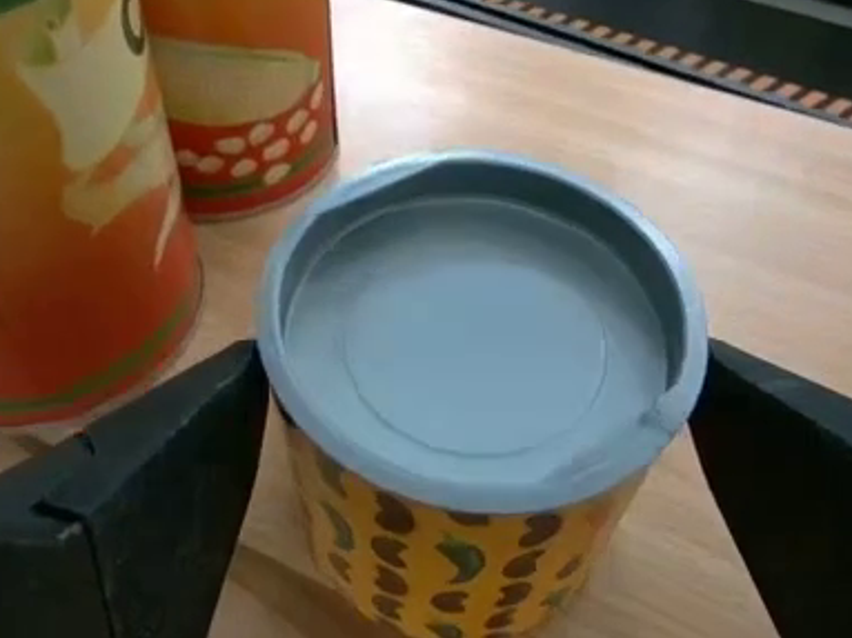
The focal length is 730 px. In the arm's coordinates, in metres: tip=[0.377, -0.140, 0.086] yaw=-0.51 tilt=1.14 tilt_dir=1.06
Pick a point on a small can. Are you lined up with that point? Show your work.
Small can: pixel (474, 341)
Where the gripper would land, going straight down: (490, 385)
Offset right in the picture ~ -0.003 m
Offset up in the picture ~ 0.003 m
Picture right, in the arm's axes = (cos(yaw), sin(yaw)) = (cos(-0.51), sin(-0.51)) = (0.873, -0.488)
Picture up, in the arm's axes = (-sin(yaw), cos(yaw)) = (0.488, 0.873)
Move = offset right * picture right + offset up * picture up = -0.003 * (0.873, -0.488) + 0.003 * (0.488, 0.873) = (-0.001, 0.004) m
New position = tip + move = (0.377, -0.140) + (-0.001, 0.004) = (0.376, -0.136) m
Length of the move = sqrt((-0.001)**2 + 0.004**2) = 0.004 m
Lined up (within 0.02 m)? 0.004 < 0.02, so yes
